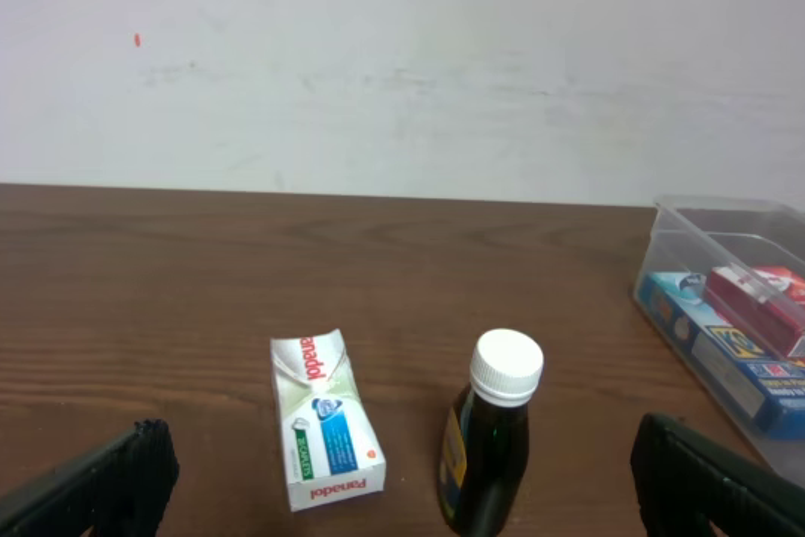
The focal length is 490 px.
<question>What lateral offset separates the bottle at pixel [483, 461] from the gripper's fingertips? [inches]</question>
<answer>right: 1.7 inches</answer>
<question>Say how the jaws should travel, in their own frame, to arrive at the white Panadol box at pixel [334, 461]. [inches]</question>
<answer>left: 1.2 inches / down: 4.9 inches / forward: 4.3 inches</answer>
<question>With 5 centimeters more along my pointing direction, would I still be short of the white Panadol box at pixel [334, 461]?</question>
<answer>yes</answer>
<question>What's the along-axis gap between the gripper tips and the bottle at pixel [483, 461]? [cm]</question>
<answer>approx. 8.9 centimeters</answer>
